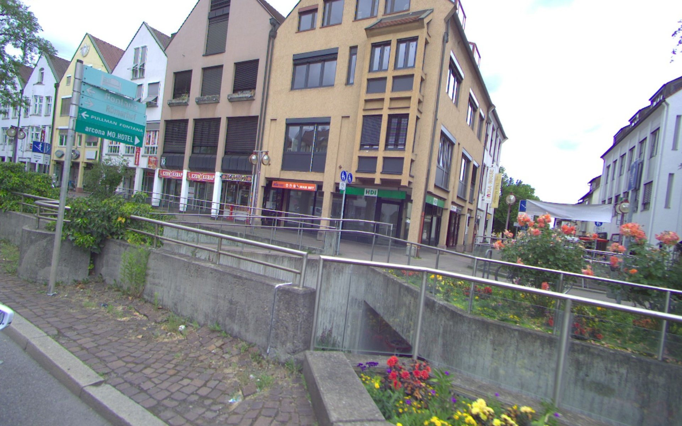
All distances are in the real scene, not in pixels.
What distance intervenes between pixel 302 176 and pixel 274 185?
1.95 meters

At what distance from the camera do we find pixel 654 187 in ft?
70.4

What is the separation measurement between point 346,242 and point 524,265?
13015 millimetres

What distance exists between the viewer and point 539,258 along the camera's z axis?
19.6ft

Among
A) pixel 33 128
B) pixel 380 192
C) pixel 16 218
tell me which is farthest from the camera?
pixel 33 128

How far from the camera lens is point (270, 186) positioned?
23.3 meters

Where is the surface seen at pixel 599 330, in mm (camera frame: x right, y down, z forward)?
(3856, 1562, 5254)

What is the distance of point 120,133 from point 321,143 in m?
18.0

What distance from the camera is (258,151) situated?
20548 millimetres

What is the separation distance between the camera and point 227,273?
12943mm

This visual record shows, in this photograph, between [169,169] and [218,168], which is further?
[169,169]

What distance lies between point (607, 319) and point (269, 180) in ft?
65.8

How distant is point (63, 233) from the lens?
469 centimetres

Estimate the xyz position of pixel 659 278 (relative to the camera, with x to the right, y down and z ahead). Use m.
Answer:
(4.49, 0.76, 4.97)

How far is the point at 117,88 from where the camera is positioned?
186 inches

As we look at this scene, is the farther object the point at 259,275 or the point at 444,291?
the point at 259,275

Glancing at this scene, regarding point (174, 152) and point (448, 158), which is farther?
point (174, 152)

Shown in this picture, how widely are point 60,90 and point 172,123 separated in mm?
25156

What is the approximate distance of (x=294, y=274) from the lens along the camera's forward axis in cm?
1137

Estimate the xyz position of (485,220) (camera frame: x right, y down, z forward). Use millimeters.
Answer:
(12618, -190, 30945)

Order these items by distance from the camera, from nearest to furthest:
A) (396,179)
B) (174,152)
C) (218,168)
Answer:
(396,179)
(218,168)
(174,152)

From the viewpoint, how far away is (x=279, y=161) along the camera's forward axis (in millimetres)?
19720

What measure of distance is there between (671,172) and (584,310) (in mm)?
20530
